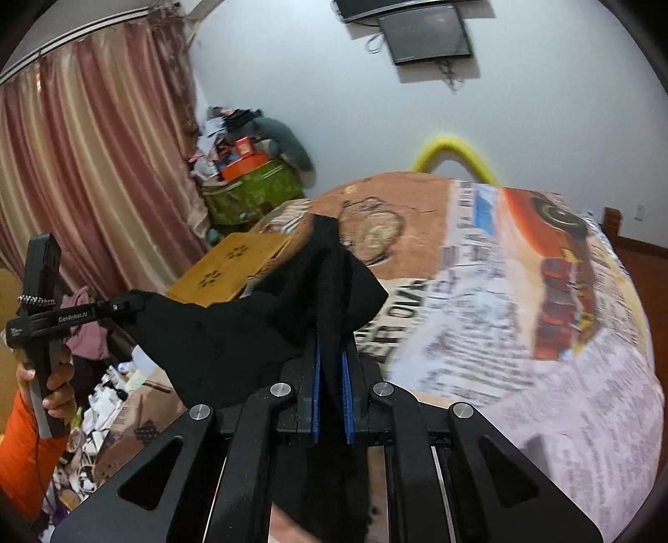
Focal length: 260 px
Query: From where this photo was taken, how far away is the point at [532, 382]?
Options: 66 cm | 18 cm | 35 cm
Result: 18 cm
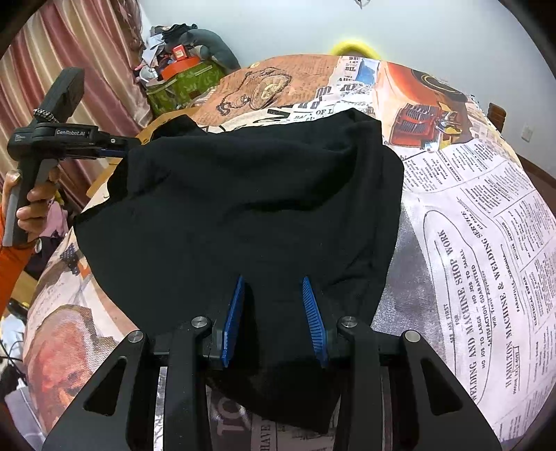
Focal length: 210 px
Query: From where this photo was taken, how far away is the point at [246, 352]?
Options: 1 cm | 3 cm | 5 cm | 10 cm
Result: 10 cm
